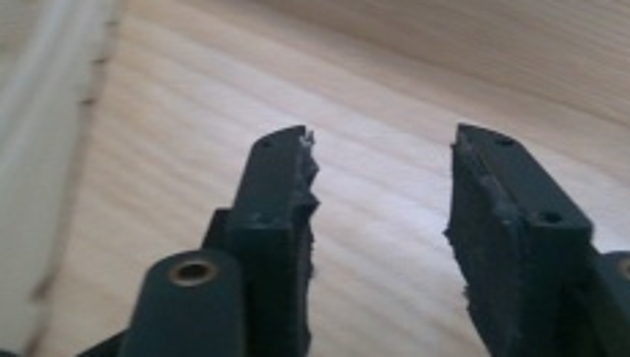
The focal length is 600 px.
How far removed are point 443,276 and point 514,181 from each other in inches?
2.48

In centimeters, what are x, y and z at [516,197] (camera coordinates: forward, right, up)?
(7.8, 2.7, -0.2)

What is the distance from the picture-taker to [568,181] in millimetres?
142

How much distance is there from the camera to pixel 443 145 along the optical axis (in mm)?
154

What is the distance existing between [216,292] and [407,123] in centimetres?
10.2

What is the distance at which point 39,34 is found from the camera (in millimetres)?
167

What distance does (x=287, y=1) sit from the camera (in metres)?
0.186

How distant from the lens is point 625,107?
0.480ft

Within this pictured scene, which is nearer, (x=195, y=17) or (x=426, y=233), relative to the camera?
(x=426, y=233)

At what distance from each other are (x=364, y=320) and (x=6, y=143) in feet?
0.327

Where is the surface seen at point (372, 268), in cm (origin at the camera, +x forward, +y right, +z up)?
(14.6, 1.4, -2.2)

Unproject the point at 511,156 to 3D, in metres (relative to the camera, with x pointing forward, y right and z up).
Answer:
(0.089, 0.030, 0.003)

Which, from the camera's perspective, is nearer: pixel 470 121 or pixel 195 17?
pixel 470 121

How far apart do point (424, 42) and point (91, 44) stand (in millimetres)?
104

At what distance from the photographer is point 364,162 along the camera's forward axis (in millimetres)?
157

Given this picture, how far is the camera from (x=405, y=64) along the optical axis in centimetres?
16.6

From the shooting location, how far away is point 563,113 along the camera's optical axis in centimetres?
14.9

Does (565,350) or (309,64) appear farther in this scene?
(309,64)

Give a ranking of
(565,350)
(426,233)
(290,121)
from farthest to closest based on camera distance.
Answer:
(290,121) → (426,233) → (565,350)

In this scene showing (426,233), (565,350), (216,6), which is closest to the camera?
(565,350)

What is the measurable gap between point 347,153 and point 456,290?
0.045 m

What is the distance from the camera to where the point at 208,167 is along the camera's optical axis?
168 millimetres

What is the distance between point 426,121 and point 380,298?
1.91 inches
